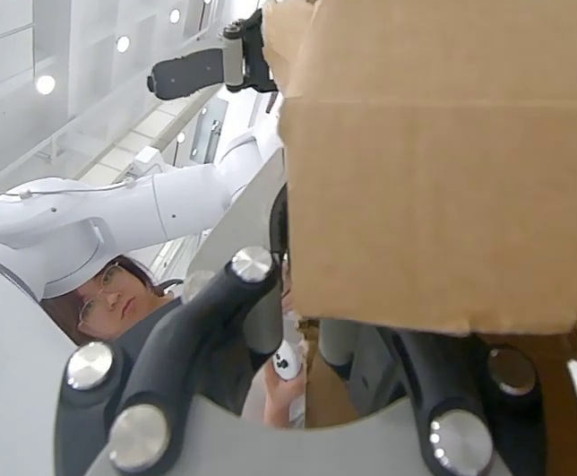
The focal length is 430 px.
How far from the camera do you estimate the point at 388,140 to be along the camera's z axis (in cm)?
6.7

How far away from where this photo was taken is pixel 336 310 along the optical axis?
6.6cm

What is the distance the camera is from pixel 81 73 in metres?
4.738

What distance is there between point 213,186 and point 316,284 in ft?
1.619

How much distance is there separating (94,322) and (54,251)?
0.373 metres

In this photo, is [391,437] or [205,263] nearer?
[391,437]

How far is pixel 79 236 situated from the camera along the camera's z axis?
0.540 metres

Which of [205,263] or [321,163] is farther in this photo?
[205,263]

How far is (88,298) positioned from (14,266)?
39.0 centimetres

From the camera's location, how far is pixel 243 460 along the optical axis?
6.4cm

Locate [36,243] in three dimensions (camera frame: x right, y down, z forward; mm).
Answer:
(-295, 5, 518)

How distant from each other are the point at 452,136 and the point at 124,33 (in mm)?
5946

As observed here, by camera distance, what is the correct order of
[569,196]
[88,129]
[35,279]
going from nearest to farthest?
1. [569,196]
2. [35,279]
3. [88,129]

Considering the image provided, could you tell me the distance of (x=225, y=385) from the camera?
0.085m

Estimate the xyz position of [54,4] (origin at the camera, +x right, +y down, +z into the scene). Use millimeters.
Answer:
(-2439, -2337, 4031)

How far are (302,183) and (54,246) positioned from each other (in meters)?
0.539

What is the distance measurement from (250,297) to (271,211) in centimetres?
2.6

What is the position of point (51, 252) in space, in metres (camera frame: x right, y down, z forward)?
(-0.281, 0.015, 0.527)

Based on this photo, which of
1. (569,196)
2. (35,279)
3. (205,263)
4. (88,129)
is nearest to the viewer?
(569,196)

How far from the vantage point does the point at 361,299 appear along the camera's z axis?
6.6 cm

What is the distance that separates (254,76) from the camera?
8.92 inches

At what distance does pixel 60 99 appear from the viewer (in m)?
4.682
